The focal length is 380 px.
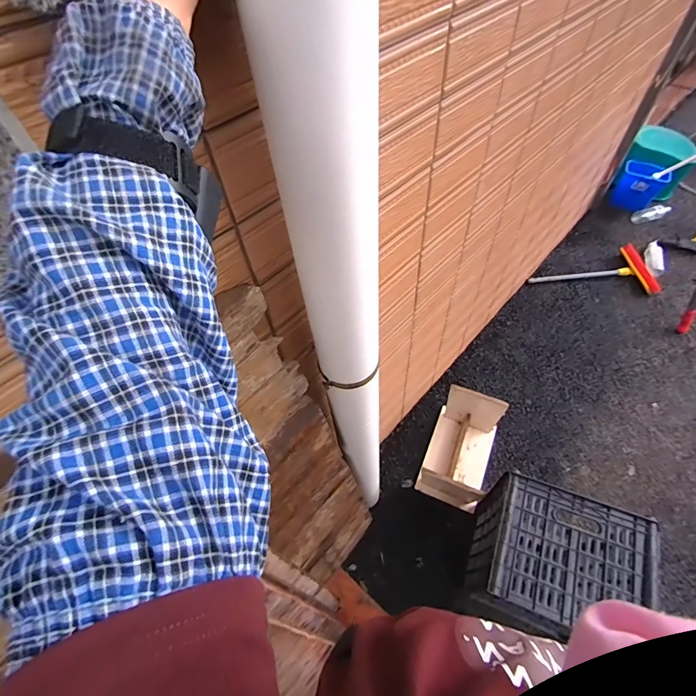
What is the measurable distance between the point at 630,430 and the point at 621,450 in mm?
100

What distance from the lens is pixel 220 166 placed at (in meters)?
0.390

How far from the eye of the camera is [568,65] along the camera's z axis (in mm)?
870

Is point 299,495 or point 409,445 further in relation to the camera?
point 409,445

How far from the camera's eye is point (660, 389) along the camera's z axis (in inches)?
58.94

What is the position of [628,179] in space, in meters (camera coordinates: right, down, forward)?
(1.488, -0.892, 2.006)

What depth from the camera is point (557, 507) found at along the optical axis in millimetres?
899

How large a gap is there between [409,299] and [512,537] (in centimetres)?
60.4

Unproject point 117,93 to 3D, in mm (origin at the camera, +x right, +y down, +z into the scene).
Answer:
(-114, -126, 187)

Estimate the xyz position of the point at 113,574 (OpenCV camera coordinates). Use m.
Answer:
(-0.082, 0.079, 0.133)

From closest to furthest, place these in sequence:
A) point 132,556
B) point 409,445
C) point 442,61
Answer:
1. point 132,556
2. point 442,61
3. point 409,445

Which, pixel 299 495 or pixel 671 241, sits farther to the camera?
pixel 671 241

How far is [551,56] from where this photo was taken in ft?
2.577

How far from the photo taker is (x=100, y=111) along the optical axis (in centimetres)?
19.2

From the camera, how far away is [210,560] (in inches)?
5.84

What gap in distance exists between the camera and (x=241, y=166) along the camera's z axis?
0.407 meters

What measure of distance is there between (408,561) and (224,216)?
1.235m

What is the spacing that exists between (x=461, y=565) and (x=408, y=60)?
52.35 inches

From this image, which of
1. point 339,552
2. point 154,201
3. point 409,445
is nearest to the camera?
point 154,201

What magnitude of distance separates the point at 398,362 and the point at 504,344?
77.0 centimetres

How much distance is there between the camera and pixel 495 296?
1594 millimetres

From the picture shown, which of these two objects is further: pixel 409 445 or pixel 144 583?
pixel 409 445

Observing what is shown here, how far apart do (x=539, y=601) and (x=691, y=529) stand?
81.8 cm
